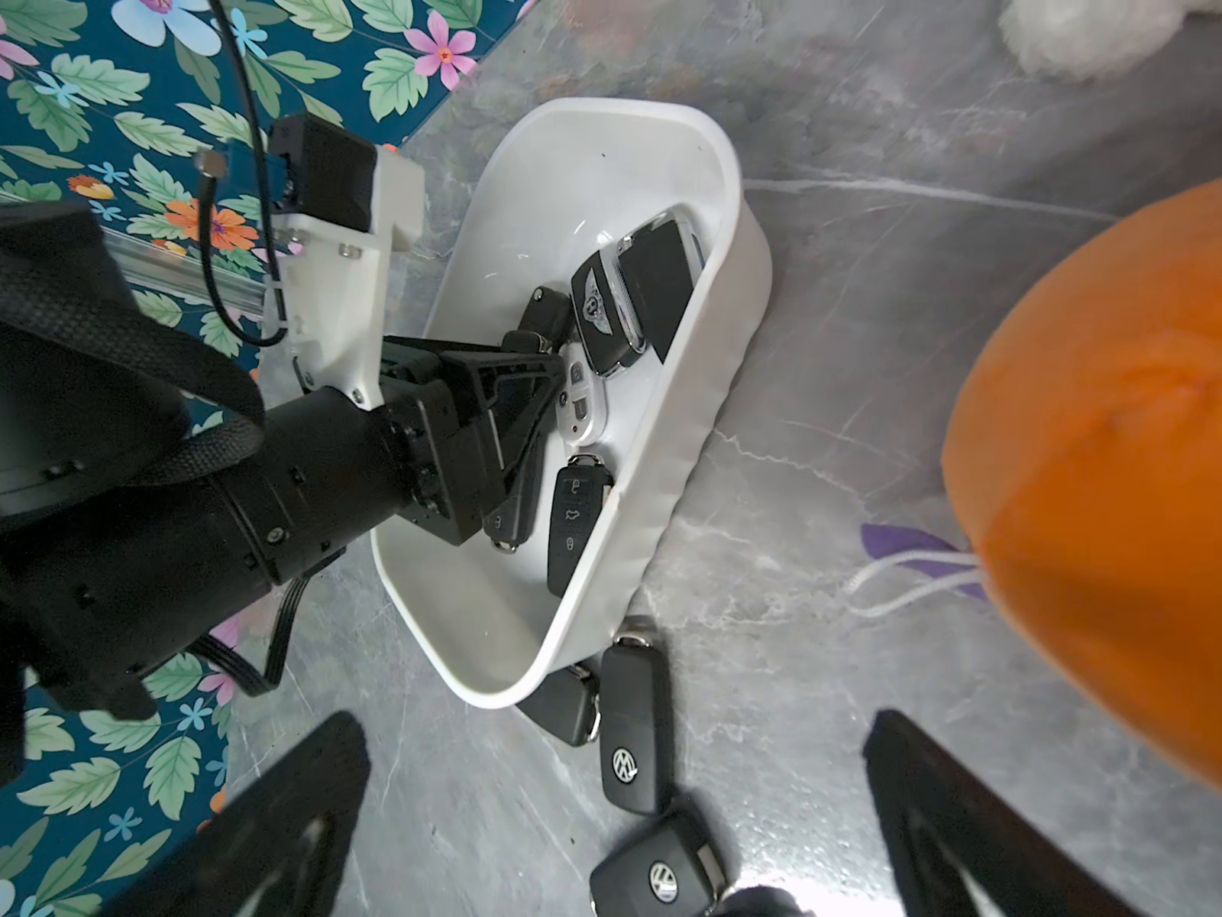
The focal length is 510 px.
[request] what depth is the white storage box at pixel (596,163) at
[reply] About 264 millimeters.
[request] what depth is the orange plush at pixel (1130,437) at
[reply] About 84 millimeters.
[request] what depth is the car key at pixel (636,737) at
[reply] About 224 millimeters.
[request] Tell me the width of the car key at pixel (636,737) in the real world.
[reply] About 31 millimeters.
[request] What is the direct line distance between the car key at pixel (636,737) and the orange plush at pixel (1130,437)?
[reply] About 196 millimeters.
